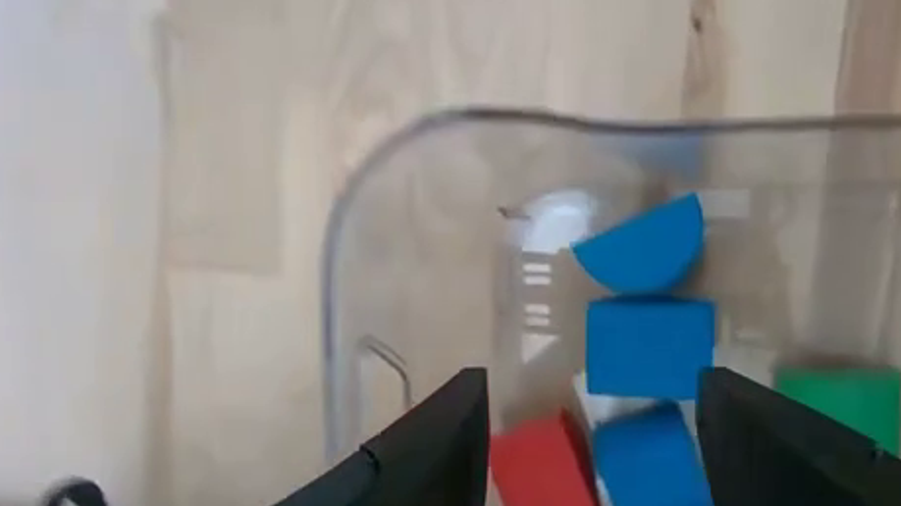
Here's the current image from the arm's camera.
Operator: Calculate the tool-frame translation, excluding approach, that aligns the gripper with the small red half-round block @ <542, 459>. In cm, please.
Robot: Left by 0.6 cm; down by 6.2 cm.
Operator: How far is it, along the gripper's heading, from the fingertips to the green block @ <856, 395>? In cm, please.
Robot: ~7.4 cm.
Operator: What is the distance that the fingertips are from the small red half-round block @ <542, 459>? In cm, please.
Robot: ~9.7 cm.
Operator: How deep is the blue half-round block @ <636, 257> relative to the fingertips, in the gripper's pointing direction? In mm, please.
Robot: ~79 mm.
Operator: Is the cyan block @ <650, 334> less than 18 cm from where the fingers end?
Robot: Yes.
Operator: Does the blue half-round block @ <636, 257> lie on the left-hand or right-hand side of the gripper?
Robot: Right.
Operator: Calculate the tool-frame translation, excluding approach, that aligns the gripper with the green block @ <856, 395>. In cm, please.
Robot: Right by 9.0 cm; down by 3.9 cm.
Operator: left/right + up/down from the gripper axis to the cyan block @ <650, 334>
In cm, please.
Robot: Right by 2.6 cm; down by 2.1 cm.
